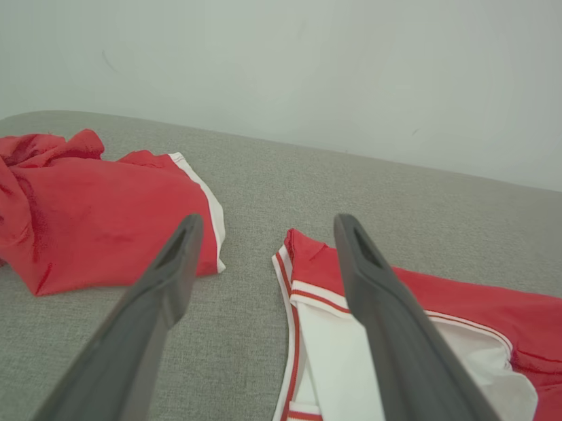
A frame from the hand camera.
| the spot at pixel (166,286) depth estimate | 8 cm |
| the spot at pixel (134,108) depth estimate | 57 cm |
| the spot at pixel (430,396) depth estimate | 6 cm |
| the spot at pixel (511,185) depth estimate | 52 cm |
| the spot at pixel (240,400) depth estimate | 20 cm |
| the spot at pixel (469,44) depth estimate | 54 cm |
| point-to-point distance the spot at pixel (345,417)–the spot at pixel (240,400) | 6 cm |
